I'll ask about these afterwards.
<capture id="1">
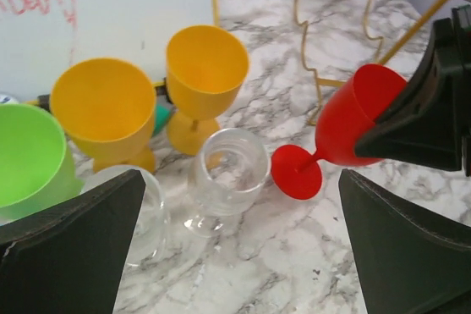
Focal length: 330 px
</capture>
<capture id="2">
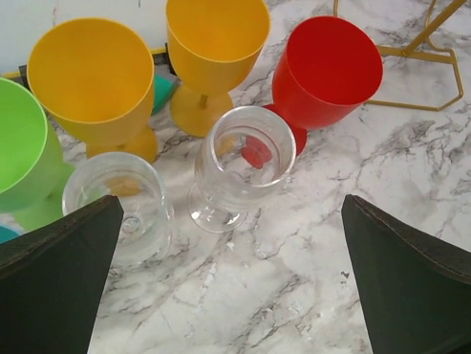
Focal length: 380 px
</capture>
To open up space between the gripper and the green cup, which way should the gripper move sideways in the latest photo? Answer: Right
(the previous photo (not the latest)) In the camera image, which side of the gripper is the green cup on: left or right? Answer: Left
